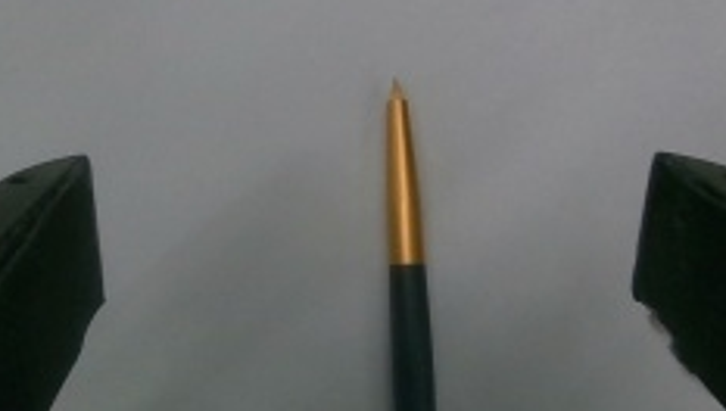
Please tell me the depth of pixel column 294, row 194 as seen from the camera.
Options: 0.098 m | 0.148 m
0.148 m
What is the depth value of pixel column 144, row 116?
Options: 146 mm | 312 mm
146 mm
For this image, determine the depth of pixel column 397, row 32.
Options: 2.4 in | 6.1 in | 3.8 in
6.1 in
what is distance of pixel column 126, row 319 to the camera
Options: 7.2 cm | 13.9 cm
13.9 cm
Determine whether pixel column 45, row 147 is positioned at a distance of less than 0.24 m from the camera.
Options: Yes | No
Yes
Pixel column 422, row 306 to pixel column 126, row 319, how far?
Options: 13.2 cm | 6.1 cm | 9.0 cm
6.1 cm
